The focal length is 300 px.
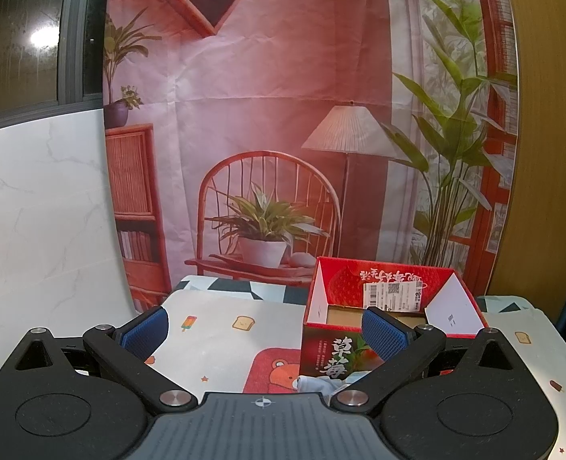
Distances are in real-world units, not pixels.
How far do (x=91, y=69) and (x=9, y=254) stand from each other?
78.0 cm

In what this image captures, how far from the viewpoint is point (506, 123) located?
1.930 ft

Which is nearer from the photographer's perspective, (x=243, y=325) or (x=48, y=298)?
(x=243, y=325)

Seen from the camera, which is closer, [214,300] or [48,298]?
[214,300]

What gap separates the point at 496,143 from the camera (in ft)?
2.020

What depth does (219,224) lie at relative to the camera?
832 millimetres

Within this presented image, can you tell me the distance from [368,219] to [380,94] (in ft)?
1.043

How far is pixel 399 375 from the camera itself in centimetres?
6.8

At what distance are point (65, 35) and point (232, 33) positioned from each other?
0.750 m

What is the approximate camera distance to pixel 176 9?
616 millimetres

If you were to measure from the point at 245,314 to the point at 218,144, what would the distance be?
1.420 ft

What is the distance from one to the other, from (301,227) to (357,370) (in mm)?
451

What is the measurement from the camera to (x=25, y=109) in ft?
2.292

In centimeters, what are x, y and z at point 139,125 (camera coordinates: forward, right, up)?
(75.1, -40.4, 30.1)

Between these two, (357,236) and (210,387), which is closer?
(210,387)

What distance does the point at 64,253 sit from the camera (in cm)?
90.9

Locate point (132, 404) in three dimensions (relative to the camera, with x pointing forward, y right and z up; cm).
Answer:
(5.1, -3.2, -3.8)

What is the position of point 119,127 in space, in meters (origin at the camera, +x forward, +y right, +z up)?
(0.760, -0.480, 0.309)

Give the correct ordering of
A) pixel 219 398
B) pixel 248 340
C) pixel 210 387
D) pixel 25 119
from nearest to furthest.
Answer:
pixel 219 398 < pixel 210 387 < pixel 248 340 < pixel 25 119

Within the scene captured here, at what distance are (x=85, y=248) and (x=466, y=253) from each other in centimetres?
129.6

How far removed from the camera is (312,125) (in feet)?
2.285

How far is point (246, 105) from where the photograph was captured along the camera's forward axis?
701mm

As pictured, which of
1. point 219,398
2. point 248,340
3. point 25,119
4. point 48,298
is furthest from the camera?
point 48,298
